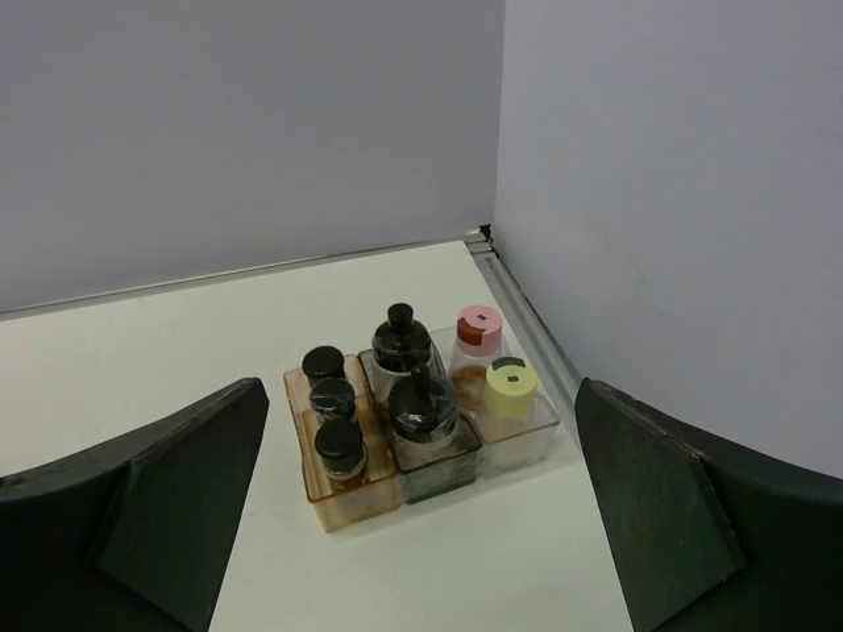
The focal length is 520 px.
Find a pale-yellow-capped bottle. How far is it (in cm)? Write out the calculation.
Pixel: (510, 386)
Edge pixels: (499, 438), (517, 357)
Size in the image = √((517 − 499)² + (438 − 357)²) = 83 px
Real size ≈ 7.6 cm
Distance = focal length × real size / size in the image = 520 × 7.6 / 83 = 47.6 cm
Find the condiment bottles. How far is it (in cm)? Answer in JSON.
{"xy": [399, 345], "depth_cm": 50.0}
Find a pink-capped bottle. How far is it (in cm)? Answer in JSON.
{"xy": [477, 332], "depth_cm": 51.2}
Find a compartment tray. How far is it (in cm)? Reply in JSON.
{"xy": [351, 511], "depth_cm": 47.4}
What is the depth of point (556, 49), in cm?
55.7
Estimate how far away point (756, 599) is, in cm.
6.7
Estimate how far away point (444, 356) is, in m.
0.582
